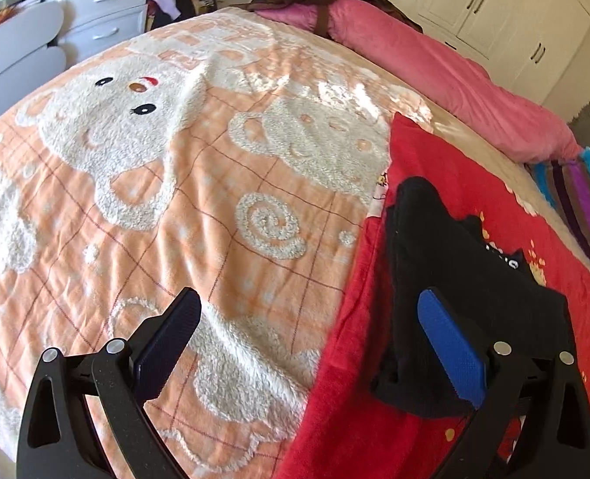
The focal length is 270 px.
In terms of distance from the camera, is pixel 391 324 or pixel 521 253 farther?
pixel 521 253

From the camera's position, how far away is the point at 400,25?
0.595m

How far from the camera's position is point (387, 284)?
0.771 ft

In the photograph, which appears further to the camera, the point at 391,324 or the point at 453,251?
the point at 453,251

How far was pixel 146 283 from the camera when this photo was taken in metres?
0.183

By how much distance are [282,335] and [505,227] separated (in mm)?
426

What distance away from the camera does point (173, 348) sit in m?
0.086

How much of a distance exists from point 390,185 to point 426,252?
0.408ft

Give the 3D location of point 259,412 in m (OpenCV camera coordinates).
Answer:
(-0.025, 0.120, 0.157)

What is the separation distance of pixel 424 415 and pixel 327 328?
0.109 m

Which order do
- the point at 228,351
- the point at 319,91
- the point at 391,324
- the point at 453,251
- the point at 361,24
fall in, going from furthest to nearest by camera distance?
the point at 361,24 → the point at 319,91 → the point at 453,251 → the point at 391,324 → the point at 228,351

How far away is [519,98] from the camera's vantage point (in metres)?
0.574

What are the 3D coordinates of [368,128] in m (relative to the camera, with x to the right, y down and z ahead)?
(0.118, -0.176, 0.393)

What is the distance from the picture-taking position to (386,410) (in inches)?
6.55

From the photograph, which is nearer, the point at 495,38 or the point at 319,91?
the point at 319,91

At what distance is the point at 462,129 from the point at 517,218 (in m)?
0.327

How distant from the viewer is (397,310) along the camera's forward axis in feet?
0.594

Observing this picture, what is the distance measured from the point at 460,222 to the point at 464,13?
2.514 metres

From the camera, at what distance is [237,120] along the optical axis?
1.021ft

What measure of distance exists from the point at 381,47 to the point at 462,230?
2.162 feet

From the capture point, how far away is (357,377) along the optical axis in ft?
0.570

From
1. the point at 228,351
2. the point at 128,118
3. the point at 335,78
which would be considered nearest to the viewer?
the point at 228,351

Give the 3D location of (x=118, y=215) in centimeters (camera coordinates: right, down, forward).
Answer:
(-15.7, -1.8, 20.1)
